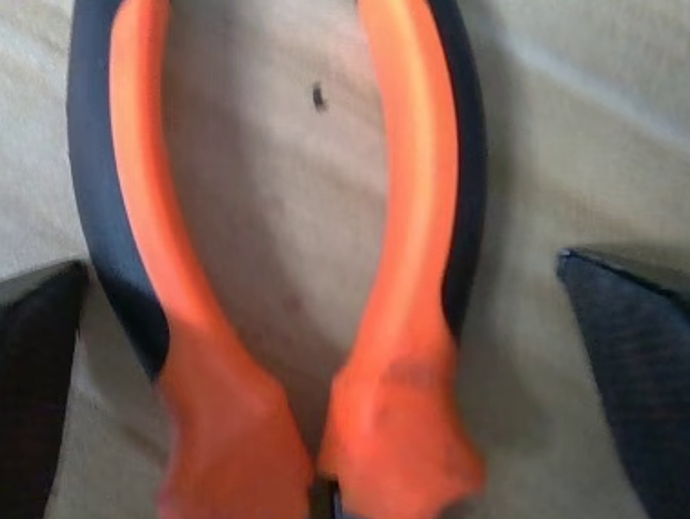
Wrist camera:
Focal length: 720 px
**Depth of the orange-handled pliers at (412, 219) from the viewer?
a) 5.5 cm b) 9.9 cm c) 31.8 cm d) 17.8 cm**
b

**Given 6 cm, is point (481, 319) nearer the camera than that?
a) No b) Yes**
a

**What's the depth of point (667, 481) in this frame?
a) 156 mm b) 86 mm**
b

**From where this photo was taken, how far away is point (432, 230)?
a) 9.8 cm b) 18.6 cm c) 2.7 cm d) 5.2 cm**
a

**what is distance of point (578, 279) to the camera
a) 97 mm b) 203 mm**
a

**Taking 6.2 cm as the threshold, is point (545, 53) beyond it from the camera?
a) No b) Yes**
b

